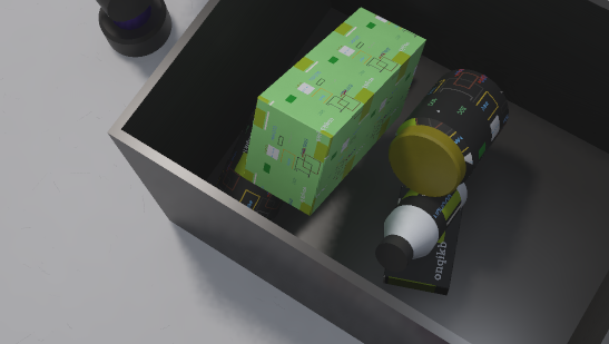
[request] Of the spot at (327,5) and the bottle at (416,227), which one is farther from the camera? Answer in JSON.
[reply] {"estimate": "spot at (327,5)"}
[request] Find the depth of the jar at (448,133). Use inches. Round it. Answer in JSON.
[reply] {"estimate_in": 29}
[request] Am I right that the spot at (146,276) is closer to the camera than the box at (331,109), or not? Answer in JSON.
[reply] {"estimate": false}
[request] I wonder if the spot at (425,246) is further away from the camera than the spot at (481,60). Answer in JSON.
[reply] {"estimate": false}
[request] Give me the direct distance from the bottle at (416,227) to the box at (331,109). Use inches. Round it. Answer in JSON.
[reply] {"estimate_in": 6}
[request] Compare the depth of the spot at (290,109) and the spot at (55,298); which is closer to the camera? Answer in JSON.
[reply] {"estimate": "spot at (290,109)"}
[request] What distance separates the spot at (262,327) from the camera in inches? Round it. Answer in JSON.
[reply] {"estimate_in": 33}
